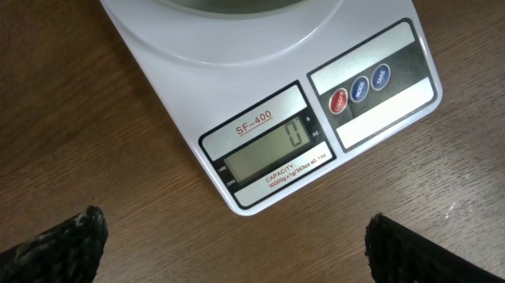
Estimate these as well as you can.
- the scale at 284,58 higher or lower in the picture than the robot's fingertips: higher
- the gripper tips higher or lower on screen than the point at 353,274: higher
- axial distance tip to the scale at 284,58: 3 inches
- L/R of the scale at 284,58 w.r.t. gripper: right
